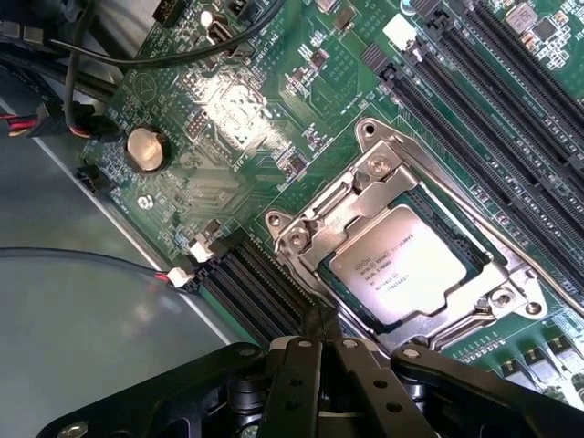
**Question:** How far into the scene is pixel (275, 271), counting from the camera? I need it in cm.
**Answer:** 17.0 centimetres

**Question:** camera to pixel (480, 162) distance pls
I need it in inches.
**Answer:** 5.0 inches

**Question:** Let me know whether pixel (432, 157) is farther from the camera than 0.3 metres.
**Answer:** No

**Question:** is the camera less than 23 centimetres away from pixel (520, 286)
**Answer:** Yes

